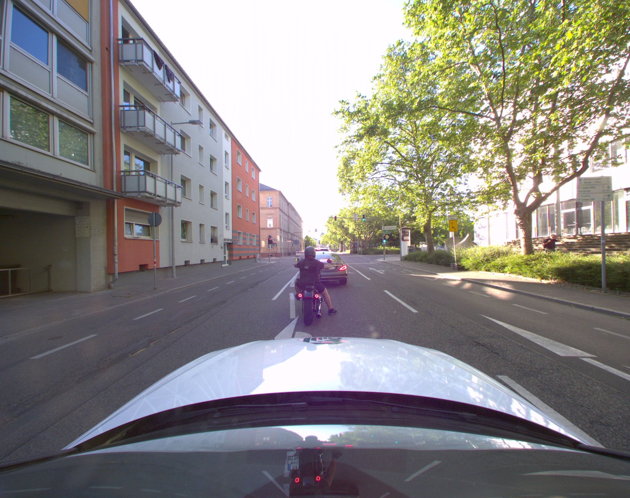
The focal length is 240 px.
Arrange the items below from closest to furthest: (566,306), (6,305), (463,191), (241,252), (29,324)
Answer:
(29,324) < (566,306) < (6,305) < (463,191) < (241,252)

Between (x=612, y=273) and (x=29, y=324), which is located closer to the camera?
(x=29, y=324)

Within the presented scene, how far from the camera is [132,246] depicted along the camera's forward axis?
34.6 feet

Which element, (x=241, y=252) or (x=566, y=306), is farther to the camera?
(x=241, y=252)

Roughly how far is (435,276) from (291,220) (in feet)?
179

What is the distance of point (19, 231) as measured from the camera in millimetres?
9080

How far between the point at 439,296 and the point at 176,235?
545 inches

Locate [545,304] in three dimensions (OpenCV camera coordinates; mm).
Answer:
(6226, 1543, 6484)

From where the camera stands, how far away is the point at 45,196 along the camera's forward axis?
311 inches

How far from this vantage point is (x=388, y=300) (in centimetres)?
698

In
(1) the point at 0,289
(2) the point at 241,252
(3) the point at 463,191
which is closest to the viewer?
(1) the point at 0,289

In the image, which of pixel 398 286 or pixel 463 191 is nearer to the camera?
pixel 398 286

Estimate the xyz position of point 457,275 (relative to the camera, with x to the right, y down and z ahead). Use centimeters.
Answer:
(718, 144, 1229)

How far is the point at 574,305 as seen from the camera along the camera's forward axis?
632 centimetres

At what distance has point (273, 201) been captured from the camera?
48.7 metres

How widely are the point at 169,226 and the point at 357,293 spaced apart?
1126cm

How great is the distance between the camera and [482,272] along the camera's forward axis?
12909 millimetres

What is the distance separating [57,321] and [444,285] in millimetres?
12144

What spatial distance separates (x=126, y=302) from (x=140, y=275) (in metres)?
4.11

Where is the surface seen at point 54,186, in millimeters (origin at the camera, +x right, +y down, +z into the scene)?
(-8167, -1869, 7254)

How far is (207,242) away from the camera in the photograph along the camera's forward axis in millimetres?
17386

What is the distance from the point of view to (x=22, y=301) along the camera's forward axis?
7.21m

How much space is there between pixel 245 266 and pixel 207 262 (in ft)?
17.5
